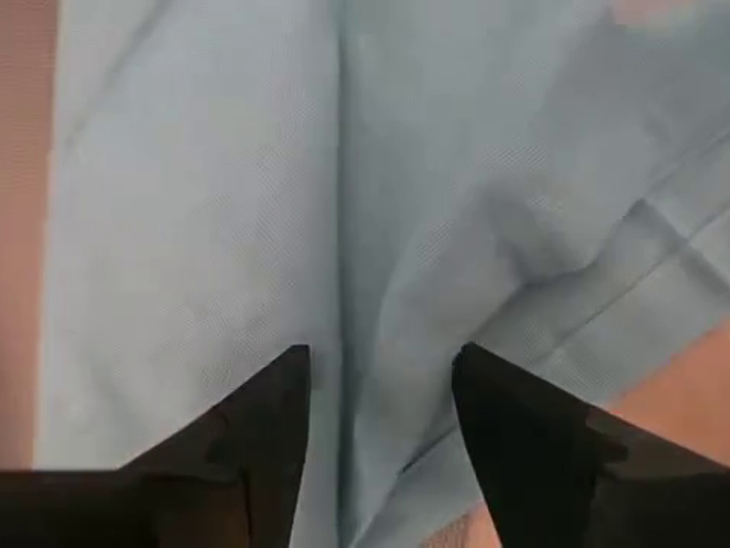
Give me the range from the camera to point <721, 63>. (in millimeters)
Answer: 104
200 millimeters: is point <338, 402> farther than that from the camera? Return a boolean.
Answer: false
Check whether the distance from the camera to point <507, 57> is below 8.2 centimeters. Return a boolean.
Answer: false
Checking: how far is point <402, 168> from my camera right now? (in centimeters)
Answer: 12.2
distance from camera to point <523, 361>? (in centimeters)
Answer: 11.4
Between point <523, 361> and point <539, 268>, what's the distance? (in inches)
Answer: 0.8
